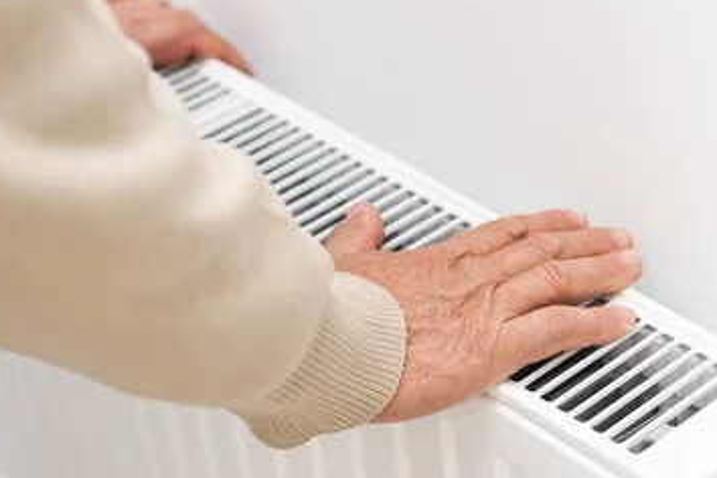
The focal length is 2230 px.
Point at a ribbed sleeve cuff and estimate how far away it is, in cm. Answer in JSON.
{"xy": [339, 369], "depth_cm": 99.9}
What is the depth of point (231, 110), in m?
1.241
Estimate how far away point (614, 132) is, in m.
1.068
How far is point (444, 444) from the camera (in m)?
1.065
